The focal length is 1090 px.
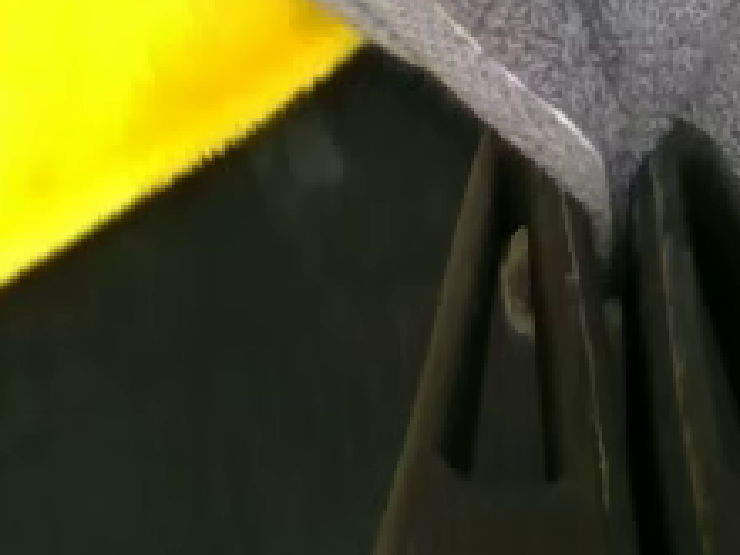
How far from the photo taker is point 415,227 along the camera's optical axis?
26.2 cm

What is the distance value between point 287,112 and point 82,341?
0.070 m

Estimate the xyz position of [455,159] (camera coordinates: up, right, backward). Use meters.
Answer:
(0.029, 0.021, -0.264)

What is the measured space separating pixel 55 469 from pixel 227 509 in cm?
3.9

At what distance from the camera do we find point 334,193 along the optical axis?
25.8cm

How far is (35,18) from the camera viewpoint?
23.6cm

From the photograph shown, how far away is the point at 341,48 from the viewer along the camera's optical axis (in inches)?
9.70

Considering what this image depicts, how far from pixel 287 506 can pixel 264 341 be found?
3.9 cm

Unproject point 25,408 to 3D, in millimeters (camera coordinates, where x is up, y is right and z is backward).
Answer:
(-29, -75, -244)

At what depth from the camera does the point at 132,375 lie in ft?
0.814

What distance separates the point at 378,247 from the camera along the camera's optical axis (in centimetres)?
26.0

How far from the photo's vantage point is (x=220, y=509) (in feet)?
0.826

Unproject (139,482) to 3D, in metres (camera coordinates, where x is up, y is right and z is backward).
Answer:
(-0.046, -0.051, -0.248)

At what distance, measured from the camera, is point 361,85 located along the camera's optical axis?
0.259 meters

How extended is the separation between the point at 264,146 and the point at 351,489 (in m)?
0.083

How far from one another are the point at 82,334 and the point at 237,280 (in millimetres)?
36

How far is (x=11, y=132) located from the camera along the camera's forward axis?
0.234 meters
